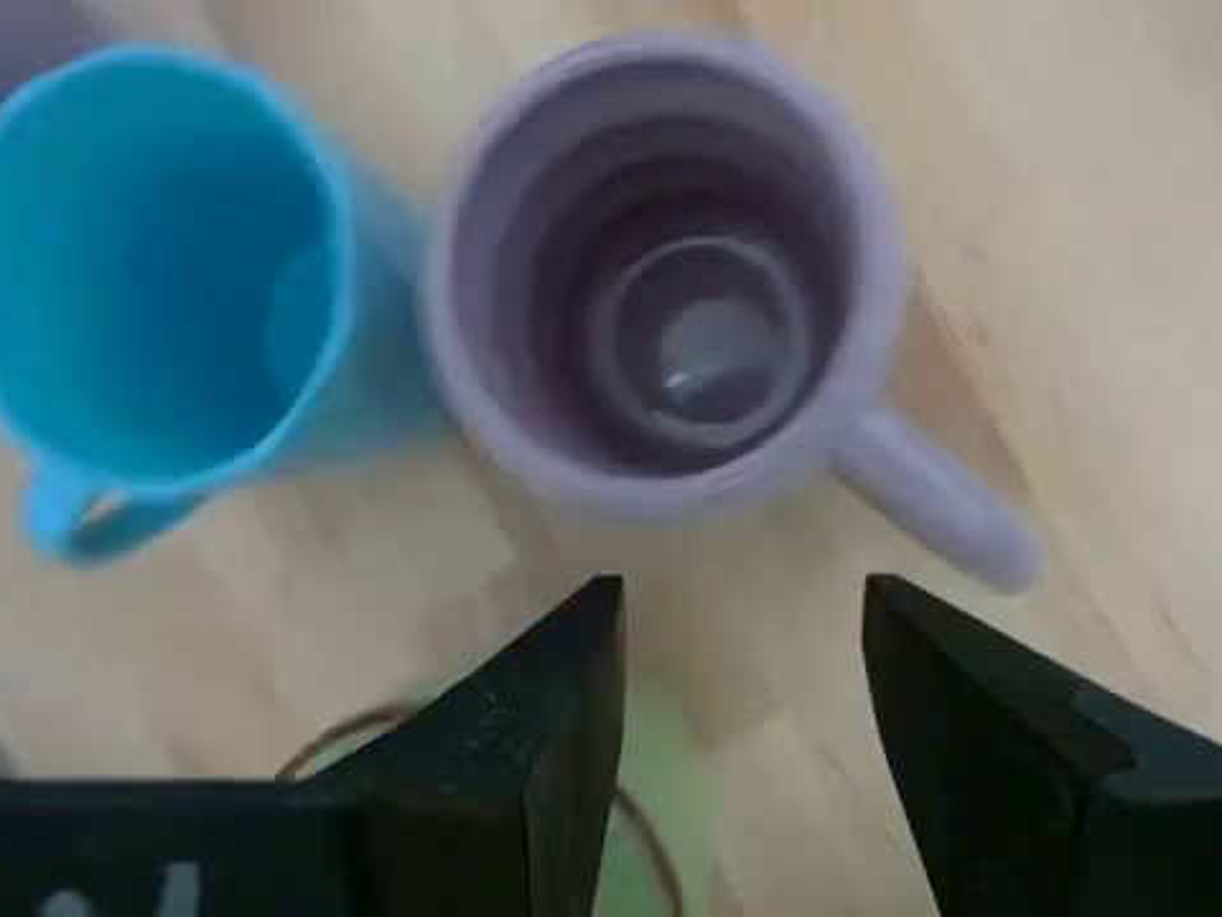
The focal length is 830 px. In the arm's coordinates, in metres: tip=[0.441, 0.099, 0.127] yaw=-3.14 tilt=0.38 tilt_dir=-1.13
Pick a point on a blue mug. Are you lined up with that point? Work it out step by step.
Blue mug: pixel (182, 250)
Going straight down, the gripper lands at: (790, 520)
Gap right in the picture ≈ -0.155 m
Gap up in the picture ≈ 0.072 m
Picture right, in the arm's axes = (cos(yaw), sin(yaw)) = (cos(-3.14), sin(-3.14)) = (-1.000, -0.002)
Picture up, in the arm's axes = (-sin(yaw), cos(yaw)) = (0.002, -1.000)
Move = gap right · picture right + gap up · picture up = -0.155 · (-1.000, -0.002) + 0.072 · (0.002, -1.000) = (0.155, -0.072) m
Target = tip + move = (0.441, 0.099) + (0.155, -0.072) = (0.596, 0.027) m
Length of the move = √(0.155² + (-0.072)²) = 0.171 m
Lined up (within 0.02 m)? 0.171 ≥ 0.02, so no
